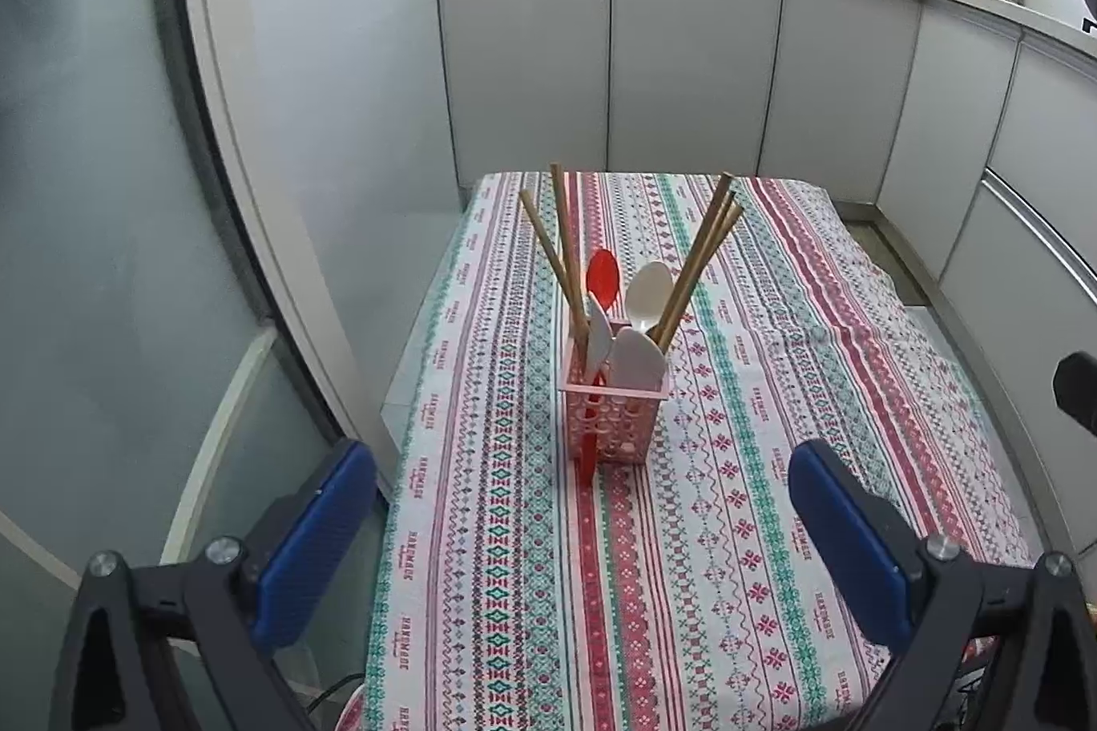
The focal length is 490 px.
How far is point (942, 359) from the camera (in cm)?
48.1
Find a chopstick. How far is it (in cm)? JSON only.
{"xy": [658, 325], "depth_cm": 36.4}
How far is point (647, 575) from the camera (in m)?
0.321
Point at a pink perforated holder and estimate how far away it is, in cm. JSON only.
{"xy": [623, 416], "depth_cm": 35.4}
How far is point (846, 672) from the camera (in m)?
0.243
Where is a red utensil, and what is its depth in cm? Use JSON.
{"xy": [600, 275], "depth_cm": 36.5}
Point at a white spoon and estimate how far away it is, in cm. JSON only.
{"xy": [635, 358], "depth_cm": 34.6}
